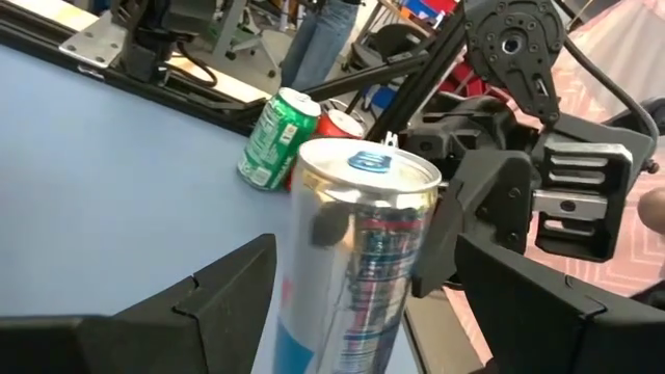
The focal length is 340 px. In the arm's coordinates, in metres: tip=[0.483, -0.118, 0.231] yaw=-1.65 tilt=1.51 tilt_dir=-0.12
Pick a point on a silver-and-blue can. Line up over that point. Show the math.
Silver-and-blue can: at (357, 249)
Where the gripper would land: (367, 249)
Error right in the picture: about -0.005 m
Error up in the picture: about -0.007 m
Picture right, in the arm's axes = (cos(yaw), sin(yaw)) = (cos(-1.65), sin(-1.65)) = (-0.079, -0.997)
Picture up, in the arm's axes = (-sin(yaw), cos(yaw)) = (0.997, -0.079)
Move = error right * picture right + error up * picture up = -0.005 * (-0.079, -0.997) + (-0.007) * (0.997, -0.079) = (-0.007, 0.006) m
Target = tip + move = (0.483, -0.118) + (-0.007, 0.006) = (0.476, -0.112) m
Length of the move = sqrt((-0.007)^2 + 0.006^2) = 0.009 m
Lined up before the move (within 0.02 m)? 0.009 < 0.02, so yes
